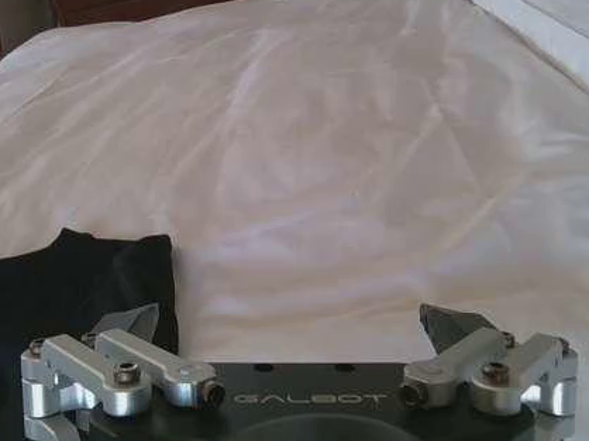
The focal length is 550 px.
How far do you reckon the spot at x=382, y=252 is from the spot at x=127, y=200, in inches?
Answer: 11.2 inches
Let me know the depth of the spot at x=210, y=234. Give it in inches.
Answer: 20.1 inches
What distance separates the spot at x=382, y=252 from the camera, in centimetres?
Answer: 44.3 centimetres
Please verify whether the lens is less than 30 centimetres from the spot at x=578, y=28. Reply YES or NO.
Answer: NO
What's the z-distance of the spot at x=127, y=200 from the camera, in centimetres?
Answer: 57.8 centimetres
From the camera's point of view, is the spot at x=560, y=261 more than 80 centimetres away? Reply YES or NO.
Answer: NO
